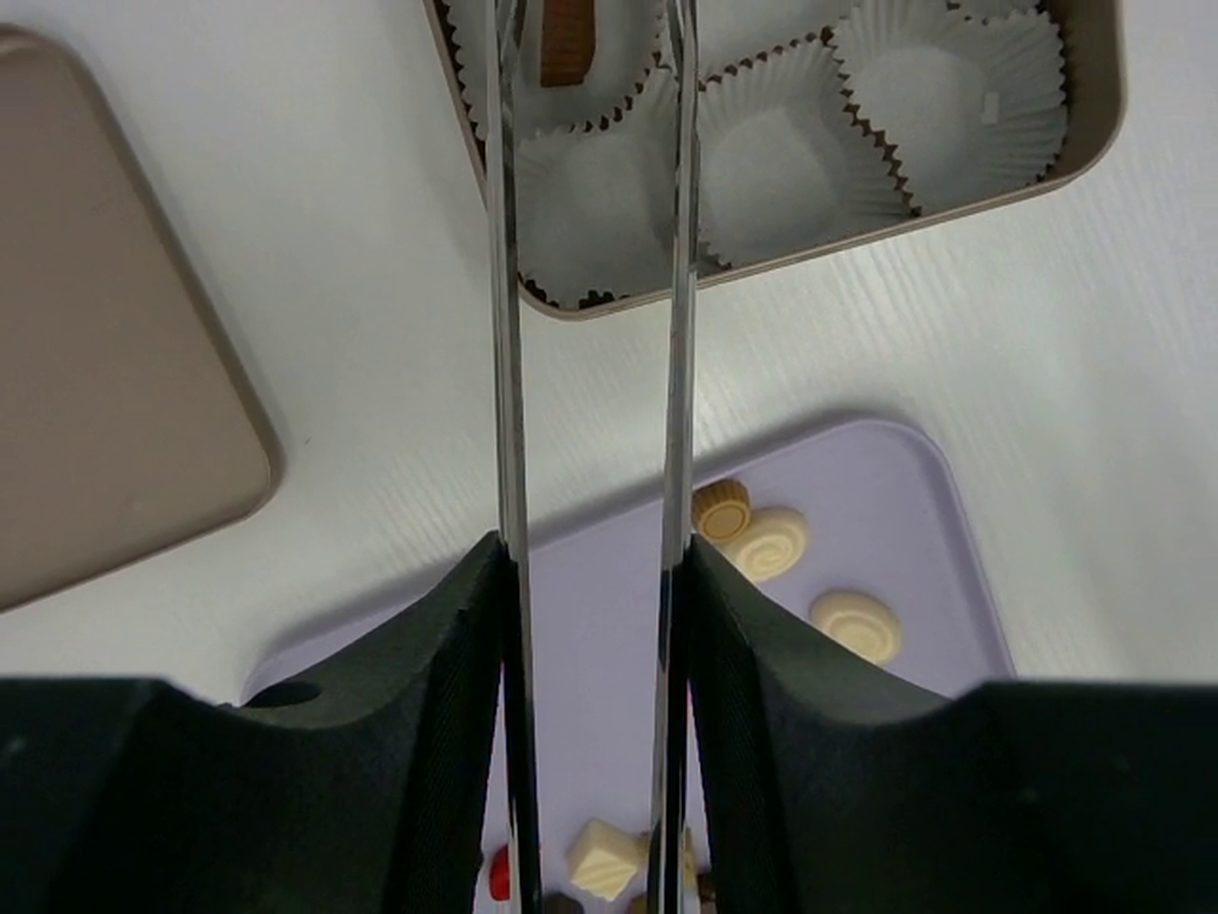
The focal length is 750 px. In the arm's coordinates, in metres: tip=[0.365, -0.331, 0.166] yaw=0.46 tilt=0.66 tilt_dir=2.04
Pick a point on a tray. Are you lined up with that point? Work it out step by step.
Tray: pixel (1093, 58)
Where the gripper would land if lowered straight down: (599, 427)
Gap right in the image ~ 0.142 m
Gap up in the image ~ 0.118 m
Image right, in the arm's axes = (cos(yaw), sin(yaw)) = (cos(0.46), sin(0.46)) = (0.896, 0.444)
Image up, in the arm's axes = (-sin(yaw), cos(yaw)) = (-0.444, 0.896)
Move = gap right * image right + gap up * image up = 0.142 * (0.896, 0.444) + 0.118 * (-0.444, 0.896) = (0.075, 0.169) m
Target = tip + move = (0.365, -0.331) + (0.075, 0.169) = (0.440, -0.162) m
Distance to move = sqrt(0.075**2 + 0.169**2) = 0.185 m
Lined up (within 0.02 m)? 0.185 >= 0.02, so no
